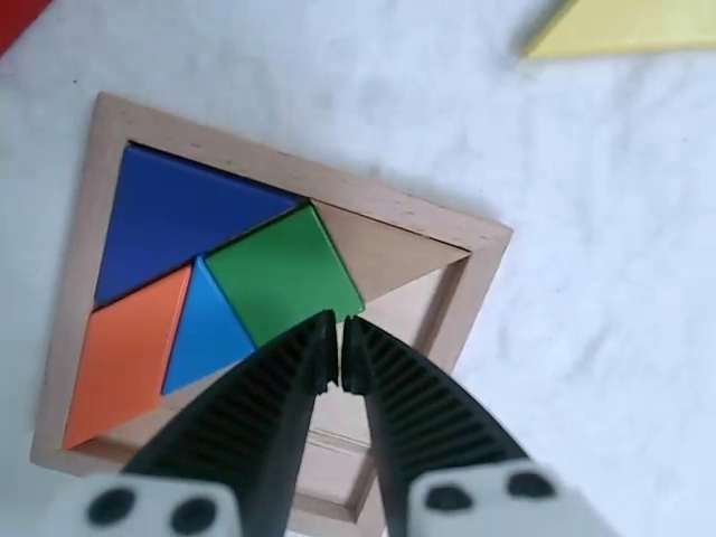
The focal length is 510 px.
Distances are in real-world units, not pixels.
(1) Tell me how far it is between the spot at pixel (x=278, y=274) and the spot at pixel (x=514, y=424).
Solution: The straight-line distance between the spot at pixel (x=278, y=274) and the spot at pixel (x=514, y=424) is 9.7cm.
(2) What's the length of the vector from the spot at pixel (x=50, y=234) to the spot at pixel (x=708, y=473)?
Solution: The distance from the spot at pixel (x=50, y=234) to the spot at pixel (x=708, y=473) is 23.9cm.
(3) Give the depth of the spot at pixel (x=593, y=375) relative to the camera.
Solution: From the lens, the spot at pixel (x=593, y=375) is about 17.2cm away.
(4) camera to the spot at pixel (x=514, y=424) distance pls
Solution: The camera is separated from the spot at pixel (x=514, y=424) by 17.6cm.
